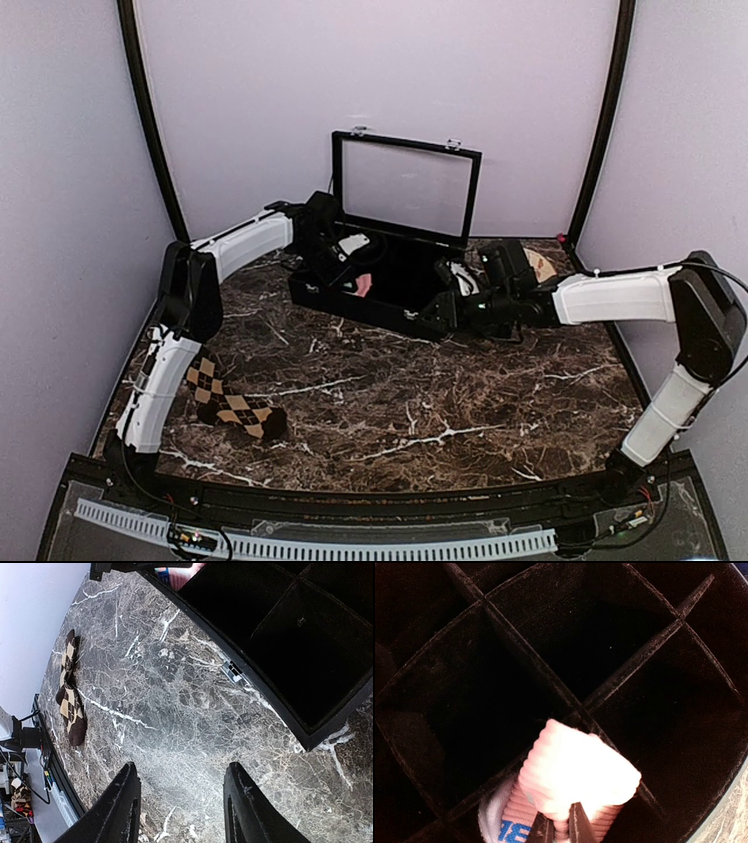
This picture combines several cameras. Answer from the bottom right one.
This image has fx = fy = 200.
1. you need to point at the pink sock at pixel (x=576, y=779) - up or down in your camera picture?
Up.
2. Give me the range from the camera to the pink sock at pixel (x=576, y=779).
7.0 cm.
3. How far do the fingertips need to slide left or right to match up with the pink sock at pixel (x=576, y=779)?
Right by 0.5 cm.
